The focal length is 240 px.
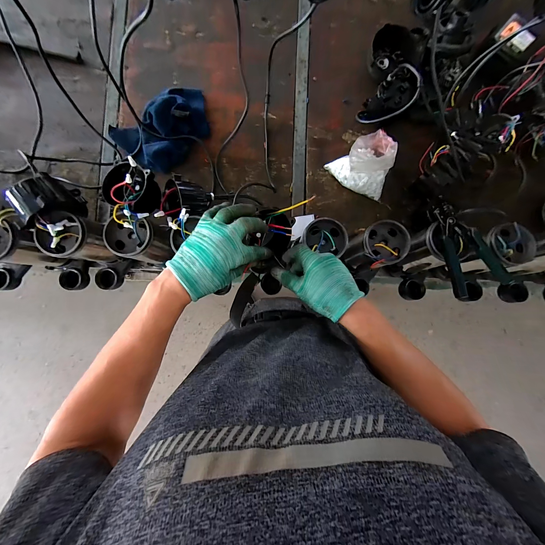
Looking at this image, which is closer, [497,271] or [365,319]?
[365,319]

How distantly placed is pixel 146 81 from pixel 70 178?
1.107 ft

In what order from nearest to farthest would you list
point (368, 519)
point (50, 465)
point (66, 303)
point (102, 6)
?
1. point (368, 519)
2. point (50, 465)
3. point (102, 6)
4. point (66, 303)

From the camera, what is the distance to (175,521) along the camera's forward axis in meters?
0.156

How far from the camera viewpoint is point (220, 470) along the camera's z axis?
17.4 cm

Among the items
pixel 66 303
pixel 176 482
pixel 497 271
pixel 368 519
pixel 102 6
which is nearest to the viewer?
pixel 368 519

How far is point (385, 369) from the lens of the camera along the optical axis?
0.341m

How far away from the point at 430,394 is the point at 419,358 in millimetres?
48

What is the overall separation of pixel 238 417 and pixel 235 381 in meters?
0.050

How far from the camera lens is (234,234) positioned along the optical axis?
337 millimetres

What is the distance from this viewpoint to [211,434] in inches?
7.88

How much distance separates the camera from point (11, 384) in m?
1.294

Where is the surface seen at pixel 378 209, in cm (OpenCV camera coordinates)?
(29.5, -17.6, 66.0)

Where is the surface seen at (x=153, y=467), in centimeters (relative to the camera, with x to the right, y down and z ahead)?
(-9.5, 15.7, 19.1)

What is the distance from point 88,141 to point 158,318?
0.641 m

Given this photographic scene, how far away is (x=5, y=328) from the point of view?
1339mm

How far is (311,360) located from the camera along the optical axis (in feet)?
0.973

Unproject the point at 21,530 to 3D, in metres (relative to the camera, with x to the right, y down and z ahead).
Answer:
(-0.210, 0.216, 0.198)

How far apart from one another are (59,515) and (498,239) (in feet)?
2.460

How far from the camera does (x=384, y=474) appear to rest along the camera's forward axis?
0.556ft

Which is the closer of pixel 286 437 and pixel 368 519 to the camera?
pixel 368 519

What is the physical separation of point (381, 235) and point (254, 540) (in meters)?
0.487

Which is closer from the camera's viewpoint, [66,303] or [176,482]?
[176,482]
